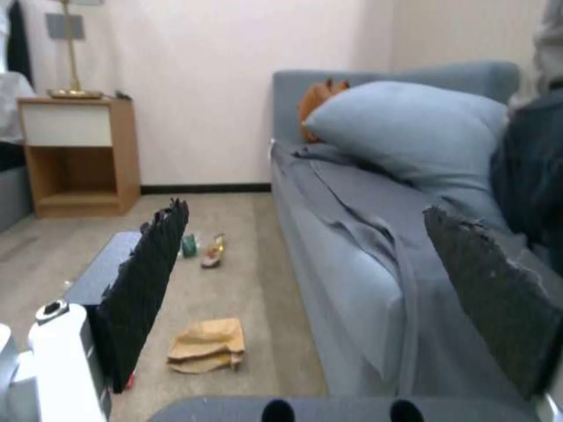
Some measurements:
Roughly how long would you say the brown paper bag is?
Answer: 17.5 centimetres.
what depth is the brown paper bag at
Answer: 68.8 centimetres.
